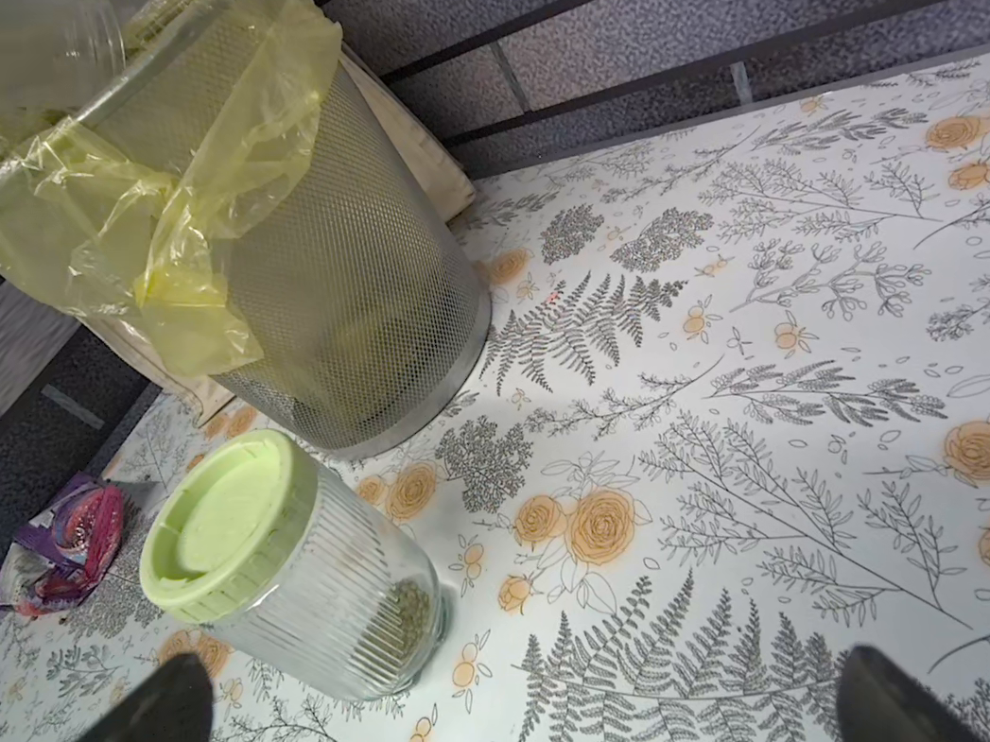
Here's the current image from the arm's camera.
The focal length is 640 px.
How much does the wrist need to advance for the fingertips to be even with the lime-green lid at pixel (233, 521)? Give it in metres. 0.150
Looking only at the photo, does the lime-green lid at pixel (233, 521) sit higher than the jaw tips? yes
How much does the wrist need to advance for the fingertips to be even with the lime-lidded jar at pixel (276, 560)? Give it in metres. 0.129
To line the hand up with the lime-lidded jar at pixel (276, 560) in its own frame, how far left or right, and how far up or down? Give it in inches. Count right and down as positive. [-3.9, 4.3]
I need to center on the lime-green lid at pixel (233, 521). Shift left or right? left
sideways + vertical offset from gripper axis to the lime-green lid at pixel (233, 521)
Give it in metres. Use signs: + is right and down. [-0.126, 0.109]
